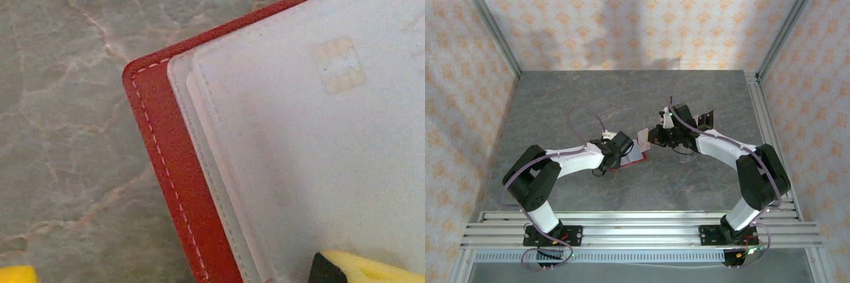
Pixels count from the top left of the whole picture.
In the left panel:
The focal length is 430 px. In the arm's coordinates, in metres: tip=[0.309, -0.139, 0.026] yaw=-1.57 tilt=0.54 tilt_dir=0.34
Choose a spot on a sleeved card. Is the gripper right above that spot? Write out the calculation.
Sleeved card: at (369, 105)
Going straight down, the gripper lands at: (184, 259)
Gap right in the picture ≈ 0.042 m
Gap up in the picture ≈ 0.037 m
Picture right, in the arm's axes = (cos(yaw), sin(yaw)) = (cos(-1.57), sin(-1.57)) = (0.001, -1.000)
Picture up, in the arm's axes = (-sin(yaw), cos(yaw)) = (1.000, 0.001)
Move = gap right × picture right + gap up × picture up = 0.042 × (0.001, -1.000) + 0.037 × (1.000, 0.001) = (0.037, -0.042) m
Goal = tip + move = (0.309, -0.139) + (0.037, -0.042) = (0.346, -0.181) m
Length of the move = √(0.037² + (-0.042)²) = 0.056 m
Lined up (within 0.02 m)? 0.056 ≥ 0.02, so no
